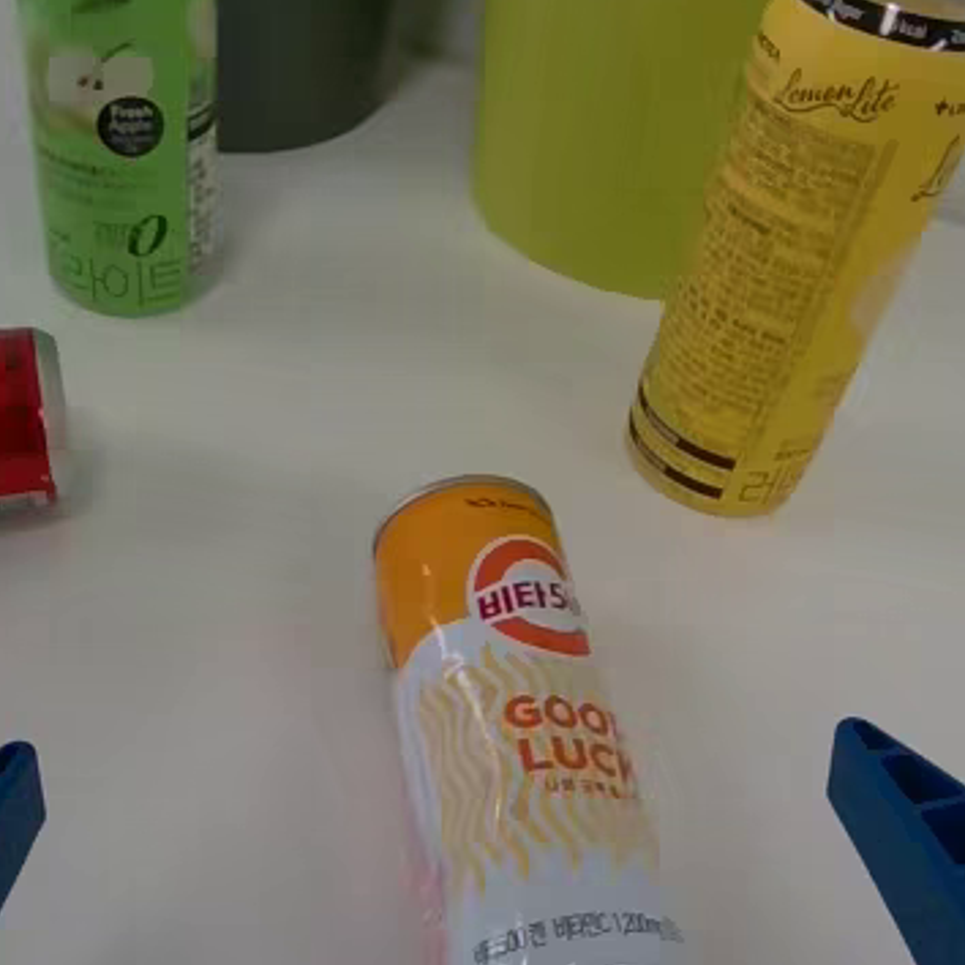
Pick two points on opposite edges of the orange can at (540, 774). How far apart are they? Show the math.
True size ~ 4.9 cm
Edge pixels: (411, 795), (629, 760)
Apparent size = sqrt((629 - 411)**2 + (795 - 760)**2) = 221 px
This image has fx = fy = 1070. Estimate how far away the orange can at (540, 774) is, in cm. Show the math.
Distance = focal length * true size / apparent size = 1070 * 4.9 / 221 = 23.7 cm
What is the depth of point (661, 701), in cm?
30.5
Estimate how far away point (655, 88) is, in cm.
39.7
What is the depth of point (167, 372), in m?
0.381
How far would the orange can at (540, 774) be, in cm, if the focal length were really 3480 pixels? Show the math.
Distance = focal length * true size / apparent size = 3480 * 4.9 / 221 = 77.2 cm
